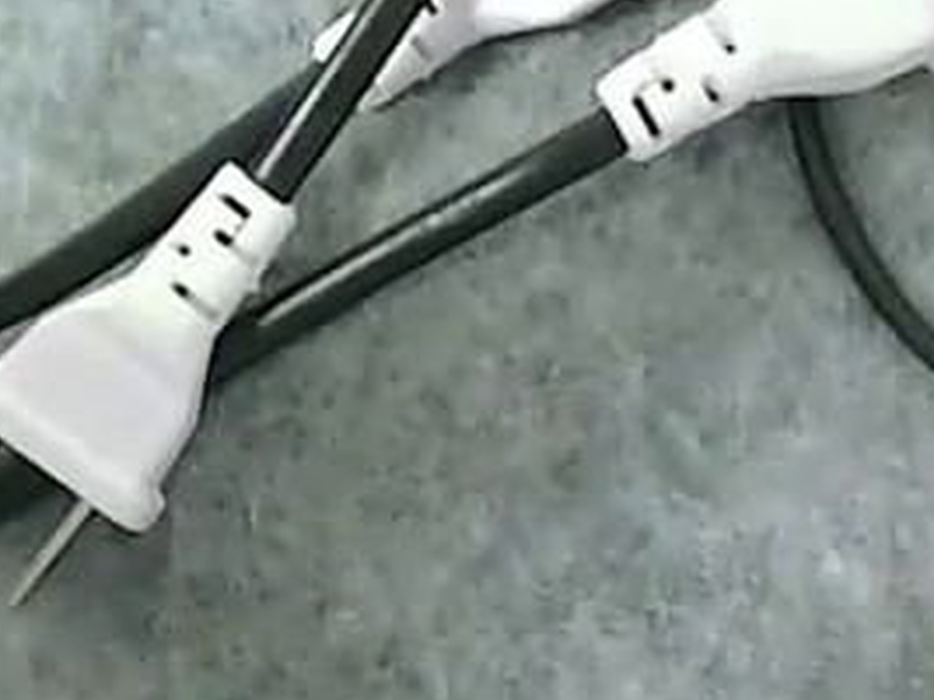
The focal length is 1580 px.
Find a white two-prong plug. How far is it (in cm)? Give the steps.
Location: (96, 393)
Opposite edges: (58, 309), (176, 461)
Size in the image = sqrt((176 - 58)**2 + (461 - 309)**2) = 192 px
True size ~ 2.0 cm
Depth = focal length * true size / size in the image = 1580 * 2.0 / 192 = 16.5 cm
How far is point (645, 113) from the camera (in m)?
0.175
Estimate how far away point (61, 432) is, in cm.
16.7
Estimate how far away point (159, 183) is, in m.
0.183
